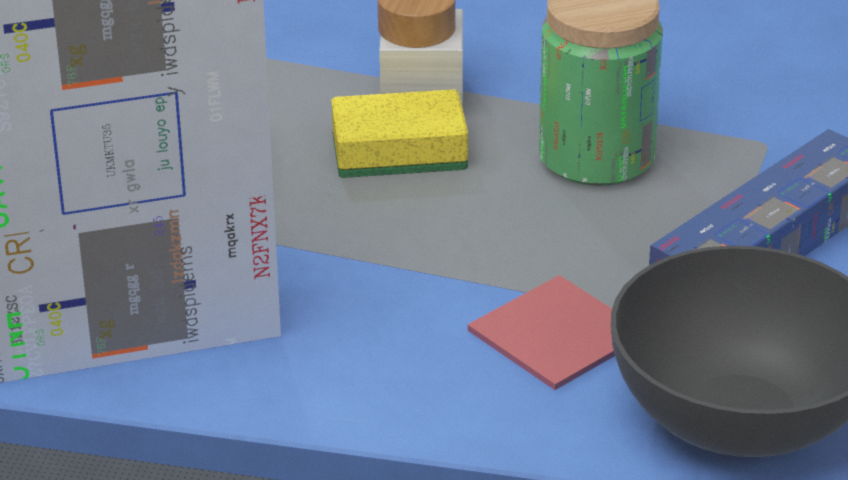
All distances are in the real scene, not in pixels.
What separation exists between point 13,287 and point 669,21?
1.940 feet

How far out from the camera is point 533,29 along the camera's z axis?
168.2 centimetres

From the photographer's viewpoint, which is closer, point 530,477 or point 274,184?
point 530,477

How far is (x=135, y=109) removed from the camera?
1267 millimetres

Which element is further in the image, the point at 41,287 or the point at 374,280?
the point at 374,280

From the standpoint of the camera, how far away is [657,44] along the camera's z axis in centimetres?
146.8

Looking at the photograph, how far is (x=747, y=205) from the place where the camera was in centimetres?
142.6

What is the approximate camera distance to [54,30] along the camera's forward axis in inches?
48.31

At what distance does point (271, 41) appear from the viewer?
1670mm

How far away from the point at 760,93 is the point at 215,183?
0.468 metres

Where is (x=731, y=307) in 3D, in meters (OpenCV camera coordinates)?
(0.181, 0.040, 1.357)

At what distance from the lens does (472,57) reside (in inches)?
64.96

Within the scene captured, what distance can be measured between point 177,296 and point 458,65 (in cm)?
30.8

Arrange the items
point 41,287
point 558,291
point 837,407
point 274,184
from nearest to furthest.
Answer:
point 837,407 → point 41,287 → point 558,291 → point 274,184

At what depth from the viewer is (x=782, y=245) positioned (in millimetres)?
1418

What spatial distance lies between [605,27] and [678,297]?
0.195 m

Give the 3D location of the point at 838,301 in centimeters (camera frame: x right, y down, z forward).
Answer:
(23.9, 3.5, 132.9)
